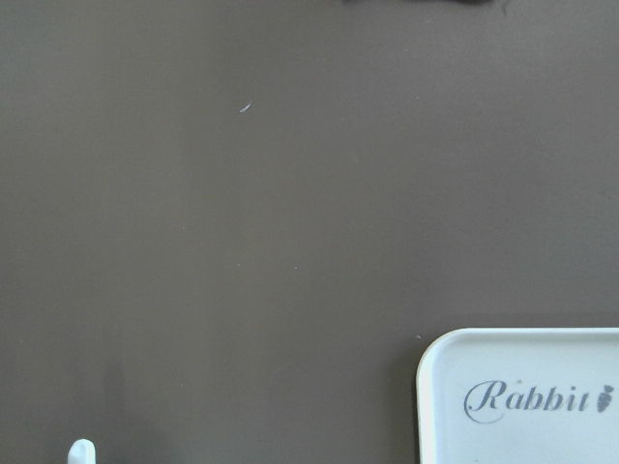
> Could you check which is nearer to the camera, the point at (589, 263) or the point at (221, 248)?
point at (589, 263)
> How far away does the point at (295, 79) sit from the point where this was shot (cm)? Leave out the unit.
32.8
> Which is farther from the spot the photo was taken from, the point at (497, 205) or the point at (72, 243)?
point at (72, 243)
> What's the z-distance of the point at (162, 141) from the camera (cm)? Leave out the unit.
35.2
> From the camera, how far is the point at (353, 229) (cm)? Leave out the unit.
31.5
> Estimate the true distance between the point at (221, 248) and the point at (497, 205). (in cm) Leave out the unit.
19.8
